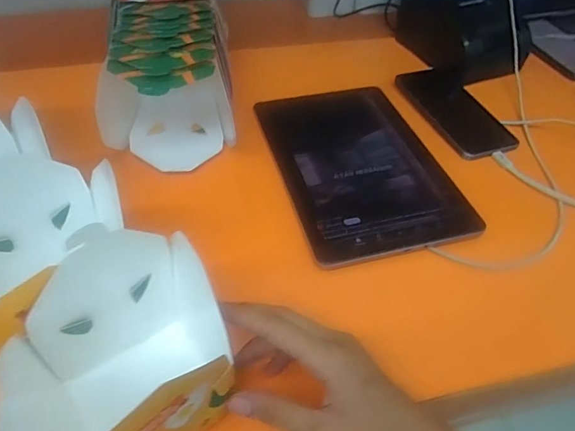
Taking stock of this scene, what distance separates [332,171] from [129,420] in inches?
12.54

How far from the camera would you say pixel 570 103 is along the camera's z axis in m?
0.618

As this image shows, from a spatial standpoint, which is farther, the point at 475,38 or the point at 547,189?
the point at 475,38

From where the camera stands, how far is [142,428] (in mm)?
219

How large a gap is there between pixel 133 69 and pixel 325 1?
0.403 m

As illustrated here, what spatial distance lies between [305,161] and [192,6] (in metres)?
0.200

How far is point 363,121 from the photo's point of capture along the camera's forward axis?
0.527 m

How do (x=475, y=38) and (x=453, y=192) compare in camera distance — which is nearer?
(x=453, y=192)

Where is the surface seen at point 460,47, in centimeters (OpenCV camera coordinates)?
(21.7, -21.1, 57.5)

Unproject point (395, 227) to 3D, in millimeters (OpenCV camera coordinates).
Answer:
(100, 11, 426)

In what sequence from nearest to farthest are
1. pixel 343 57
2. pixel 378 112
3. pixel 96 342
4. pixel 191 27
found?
pixel 96 342 < pixel 191 27 < pixel 378 112 < pixel 343 57

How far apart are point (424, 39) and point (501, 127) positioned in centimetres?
17.8

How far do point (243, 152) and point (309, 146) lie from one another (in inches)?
2.84

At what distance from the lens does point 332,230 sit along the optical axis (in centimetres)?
41.7

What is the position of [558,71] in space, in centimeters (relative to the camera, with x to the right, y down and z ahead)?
(37.0, -19.7, 62.6)

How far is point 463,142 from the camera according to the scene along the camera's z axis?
60.2 centimetres

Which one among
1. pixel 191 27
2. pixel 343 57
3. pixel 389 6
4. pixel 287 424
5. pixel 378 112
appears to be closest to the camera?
pixel 287 424

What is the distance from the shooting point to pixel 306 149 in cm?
48.8

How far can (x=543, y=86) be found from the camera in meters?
0.654

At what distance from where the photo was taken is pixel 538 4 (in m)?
0.795

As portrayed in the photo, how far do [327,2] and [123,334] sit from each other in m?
0.577

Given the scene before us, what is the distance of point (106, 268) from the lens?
0.293 meters

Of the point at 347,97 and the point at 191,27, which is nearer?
the point at 191,27
